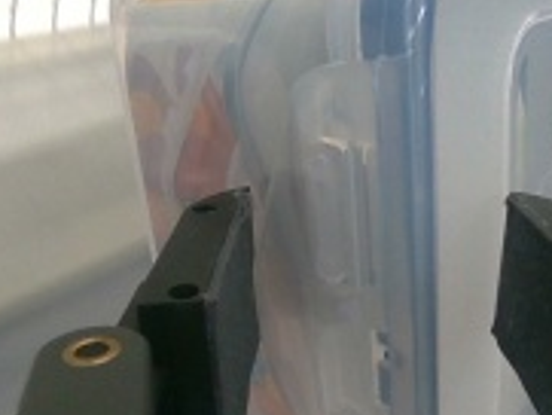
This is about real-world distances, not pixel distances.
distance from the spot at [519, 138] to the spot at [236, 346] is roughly 8 cm
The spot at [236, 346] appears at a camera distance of 9 cm.
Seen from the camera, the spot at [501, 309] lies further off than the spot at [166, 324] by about 3 cm.
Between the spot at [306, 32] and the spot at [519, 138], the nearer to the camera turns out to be the spot at [306, 32].
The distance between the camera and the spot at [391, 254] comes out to 10 cm.
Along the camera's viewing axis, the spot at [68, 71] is 38 cm out.
